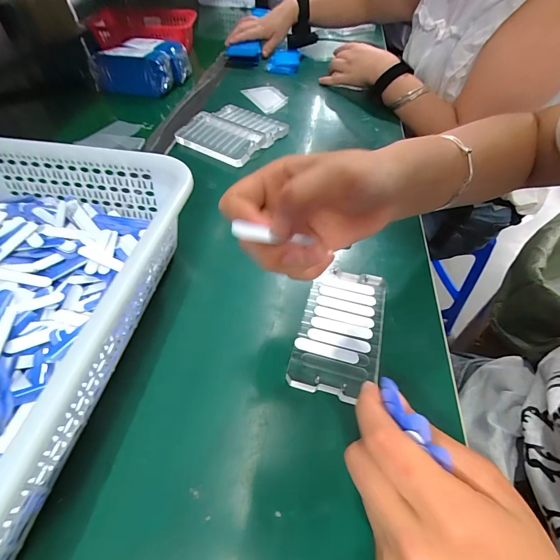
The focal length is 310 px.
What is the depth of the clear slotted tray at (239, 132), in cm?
48.0
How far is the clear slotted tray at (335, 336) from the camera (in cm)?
27.2
